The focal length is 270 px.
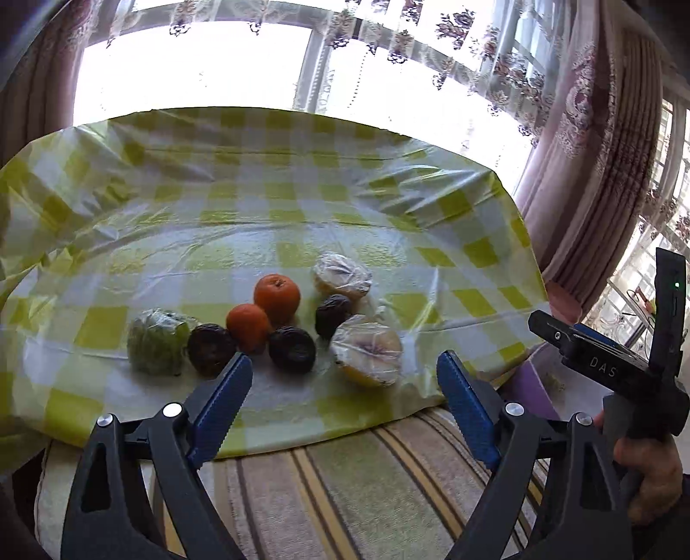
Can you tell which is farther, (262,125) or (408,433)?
(262,125)

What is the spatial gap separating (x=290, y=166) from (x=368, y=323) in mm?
444

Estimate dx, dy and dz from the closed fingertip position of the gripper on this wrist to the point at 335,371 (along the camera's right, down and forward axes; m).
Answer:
(-0.009, 0.037, 0.086)

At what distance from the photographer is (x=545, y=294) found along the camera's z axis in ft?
1.32

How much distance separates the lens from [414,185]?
0.54m

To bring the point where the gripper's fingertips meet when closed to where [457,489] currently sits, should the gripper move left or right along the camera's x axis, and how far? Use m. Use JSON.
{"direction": "right", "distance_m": 0.076}

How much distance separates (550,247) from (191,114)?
1405 mm

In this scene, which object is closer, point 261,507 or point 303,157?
point 261,507

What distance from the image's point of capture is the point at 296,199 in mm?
480

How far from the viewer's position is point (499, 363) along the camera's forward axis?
0.26m

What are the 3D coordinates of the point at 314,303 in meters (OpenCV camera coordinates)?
(-0.034, 0.018, 0.274)

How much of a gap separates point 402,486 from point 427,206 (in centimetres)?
48.8

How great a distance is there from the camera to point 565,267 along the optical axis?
4.081 ft

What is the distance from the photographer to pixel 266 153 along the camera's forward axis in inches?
20.58

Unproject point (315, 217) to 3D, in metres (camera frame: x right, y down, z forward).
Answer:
(-0.052, -0.115, 0.435)

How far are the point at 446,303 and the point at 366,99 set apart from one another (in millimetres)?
611

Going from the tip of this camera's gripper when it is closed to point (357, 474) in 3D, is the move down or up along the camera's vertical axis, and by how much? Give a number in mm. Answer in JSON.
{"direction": "down", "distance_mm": 87}

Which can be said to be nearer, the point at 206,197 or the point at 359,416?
the point at 359,416

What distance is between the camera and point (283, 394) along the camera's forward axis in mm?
188

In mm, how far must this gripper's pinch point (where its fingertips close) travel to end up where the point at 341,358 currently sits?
61

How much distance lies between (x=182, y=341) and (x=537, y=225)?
126.5cm

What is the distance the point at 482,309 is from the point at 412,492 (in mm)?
275

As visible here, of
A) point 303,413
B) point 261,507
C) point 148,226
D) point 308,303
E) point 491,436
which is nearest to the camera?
point 491,436

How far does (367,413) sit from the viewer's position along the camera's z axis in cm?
19.0

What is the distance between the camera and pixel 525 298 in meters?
0.40

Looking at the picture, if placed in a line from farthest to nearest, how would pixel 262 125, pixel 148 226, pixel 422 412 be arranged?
1. pixel 262 125
2. pixel 148 226
3. pixel 422 412

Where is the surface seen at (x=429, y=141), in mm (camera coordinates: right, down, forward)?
(270, -473, 743)
